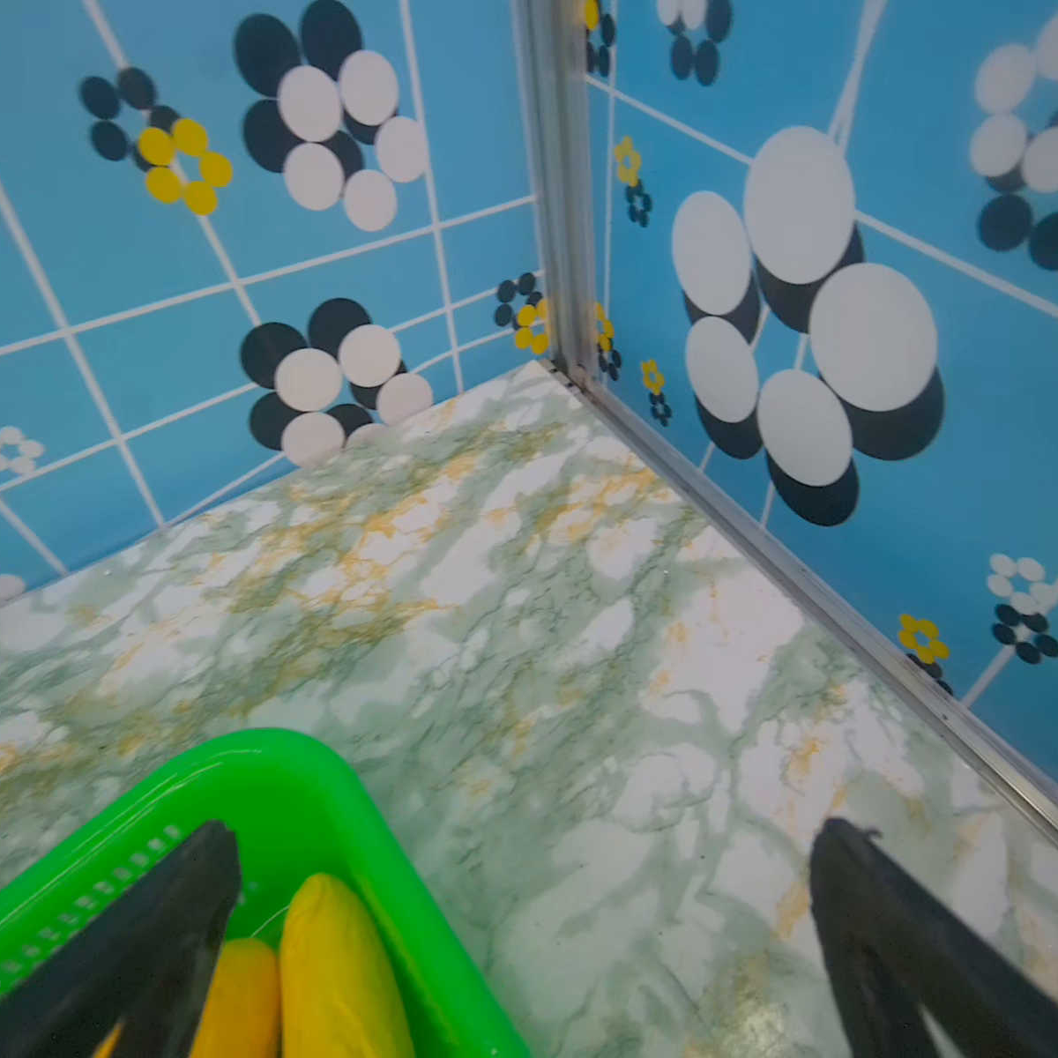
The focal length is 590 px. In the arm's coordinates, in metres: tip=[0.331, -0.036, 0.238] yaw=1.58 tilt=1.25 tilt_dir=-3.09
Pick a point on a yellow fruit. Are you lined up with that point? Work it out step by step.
Yellow fruit: at (341, 994)
Spot straight below the gripper: (583, 1027)
Offset right in the picture ≈ -0.092 m
Offset up in the picture ≈ 0.007 m
Picture right, in the arm's axes = (cos(yaw), sin(yaw)) = (cos(1.58), sin(1.58)) = (-0.009, 1.000)
Picture up, in the arm's axes = (-sin(yaw), cos(yaw)) = (-1.000, -0.009)
Move = offset right · picture right + offset up · picture up = -0.092 · (-0.009, 1.000) + 0.007 · (-1.000, -0.009) = (-0.006, -0.092) m
Target = tip + move = (0.331, -0.036) + (-0.006, -0.092) = (0.325, -0.128) m
Length of the move = √((-0.006)² + (-0.092)²) = 0.092 m
Lined up (within 0.02 m)? 0.092 ≥ 0.02, so no
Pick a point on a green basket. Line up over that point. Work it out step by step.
Green basket: at (258, 780)
Spot straight below the gripper: (583, 1027)
Offset right in the picture ≈ -0.129 m
Offset up in the picture ≈ 0.072 m
Picture right, in the arm's axes = (cos(yaw), sin(yaw)) = (cos(1.58), sin(1.58)) = (-0.009, 1.000)
Picture up, in the arm's axes = (-sin(yaw), cos(yaw)) = (-1.000, -0.009)
Move = offset right · picture right + offset up · picture up = -0.129 · (-0.009, 1.000) + 0.072 · (-1.000, -0.009) = (-0.071, -0.130) m
Target = tip + move = (0.331, -0.036) + (-0.071, -0.130) = (0.260, -0.166) m
Length of the move = √((-0.071)² + (-0.130)²) = 0.148 m
Lined up before the move (within 0.02 m)? 0.148 ≥ 0.02, so no
